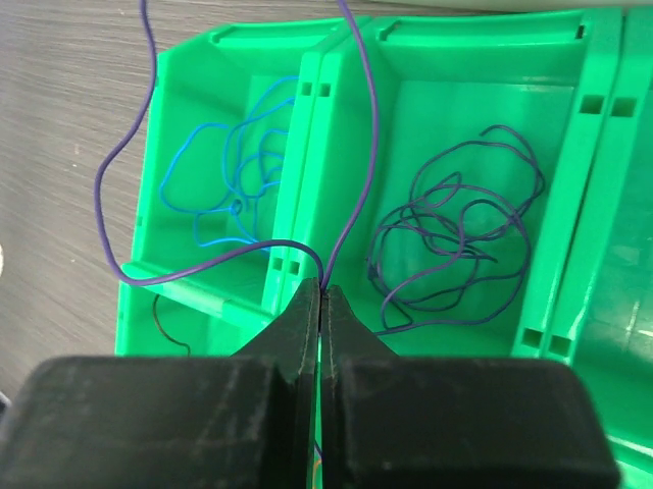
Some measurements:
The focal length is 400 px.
### Of the two, pixel (415, 242) and pixel (208, 200), which one is farther back?
pixel (208, 200)

### How far apart, point to point, are pixel (396, 193) and pixel (415, 242)? Round it.
3 cm

### What is the distance between the camera and pixel (182, 119)? Round it.
27 cm

### Hey, which is nearer the camera, pixel (396, 193) or pixel (222, 144)?
pixel (396, 193)

